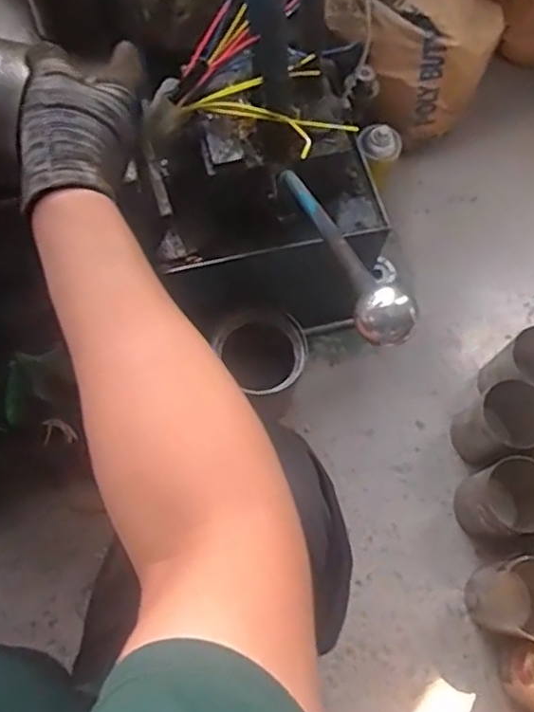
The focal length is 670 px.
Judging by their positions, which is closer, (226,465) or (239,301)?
(226,465)

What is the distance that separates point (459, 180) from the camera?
1.100 meters

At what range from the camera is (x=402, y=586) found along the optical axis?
0.889 meters

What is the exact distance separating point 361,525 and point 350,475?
72 mm

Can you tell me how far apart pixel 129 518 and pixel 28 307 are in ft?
2.114

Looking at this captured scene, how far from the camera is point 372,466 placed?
0.961 meters

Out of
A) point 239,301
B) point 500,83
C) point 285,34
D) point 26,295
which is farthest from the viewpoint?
point 500,83

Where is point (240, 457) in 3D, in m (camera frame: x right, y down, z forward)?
(-0.014, 0.052, 0.344)

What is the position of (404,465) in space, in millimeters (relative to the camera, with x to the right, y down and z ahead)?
(197, 158, 960)

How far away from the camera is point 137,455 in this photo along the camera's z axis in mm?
374

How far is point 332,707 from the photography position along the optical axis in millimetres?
857

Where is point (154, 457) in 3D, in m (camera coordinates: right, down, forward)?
(-0.062, 0.056, 0.367)

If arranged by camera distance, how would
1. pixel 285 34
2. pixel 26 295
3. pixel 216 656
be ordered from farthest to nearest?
pixel 26 295
pixel 285 34
pixel 216 656

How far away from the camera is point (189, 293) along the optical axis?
31.56 inches

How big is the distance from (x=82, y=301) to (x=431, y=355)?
2.324 feet

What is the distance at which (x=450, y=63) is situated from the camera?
1022mm

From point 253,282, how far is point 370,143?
1.004ft

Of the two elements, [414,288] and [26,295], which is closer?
[26,295]

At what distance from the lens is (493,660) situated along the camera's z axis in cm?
87.0

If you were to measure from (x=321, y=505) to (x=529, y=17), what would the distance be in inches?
39.68

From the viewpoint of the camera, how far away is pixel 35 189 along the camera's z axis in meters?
0.426

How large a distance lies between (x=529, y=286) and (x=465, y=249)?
0.389 feet

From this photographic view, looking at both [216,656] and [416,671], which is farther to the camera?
[416,671]
